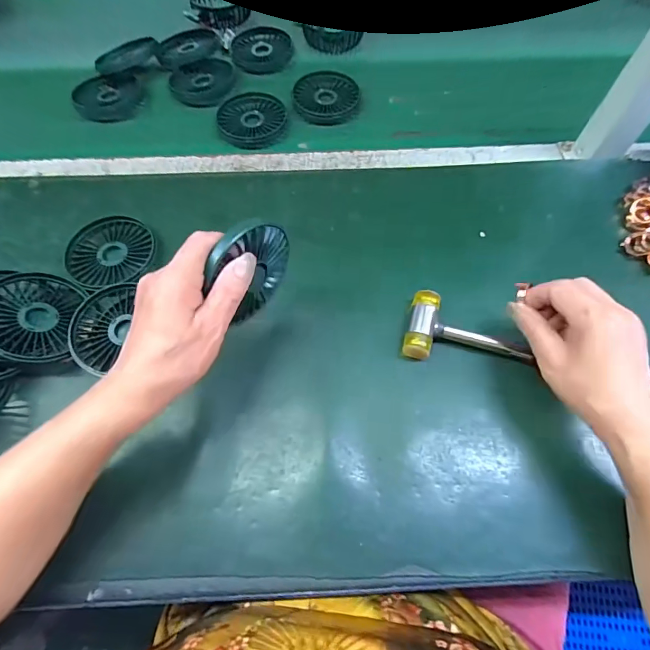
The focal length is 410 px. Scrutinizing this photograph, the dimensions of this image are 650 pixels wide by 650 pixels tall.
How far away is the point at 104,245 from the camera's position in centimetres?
41.1

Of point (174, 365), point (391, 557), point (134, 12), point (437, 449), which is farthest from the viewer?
point (134, 12)

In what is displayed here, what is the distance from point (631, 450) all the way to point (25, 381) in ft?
1.538

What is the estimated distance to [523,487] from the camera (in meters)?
0.321

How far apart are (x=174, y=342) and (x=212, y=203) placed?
219mm

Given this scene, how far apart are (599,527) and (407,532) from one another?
0.474 feet

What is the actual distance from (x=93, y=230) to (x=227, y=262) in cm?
23.1

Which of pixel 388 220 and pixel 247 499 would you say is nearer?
pixel 247 499

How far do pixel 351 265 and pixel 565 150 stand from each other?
29.3cm

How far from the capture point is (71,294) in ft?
1.246

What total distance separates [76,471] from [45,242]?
276mm

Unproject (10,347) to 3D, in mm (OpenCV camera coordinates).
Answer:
(-261, 19, 338)

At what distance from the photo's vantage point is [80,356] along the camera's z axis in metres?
0.348

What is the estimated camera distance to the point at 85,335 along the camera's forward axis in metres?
0.359

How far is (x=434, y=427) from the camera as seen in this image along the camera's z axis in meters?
0.340

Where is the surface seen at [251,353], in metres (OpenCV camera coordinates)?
(-0.066, 0.025, 0.366)

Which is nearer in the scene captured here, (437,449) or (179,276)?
(179,276)

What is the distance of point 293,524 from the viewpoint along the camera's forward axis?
1.012 feet

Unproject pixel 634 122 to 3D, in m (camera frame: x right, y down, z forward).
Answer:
(0.317, -0.207, 0.417)

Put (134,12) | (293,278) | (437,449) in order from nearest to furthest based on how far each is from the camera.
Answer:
(437,449), (293,278), (134,12)

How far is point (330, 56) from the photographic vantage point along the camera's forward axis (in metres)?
0.567

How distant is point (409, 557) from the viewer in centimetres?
30.0

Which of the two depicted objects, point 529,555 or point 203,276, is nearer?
point 203,276
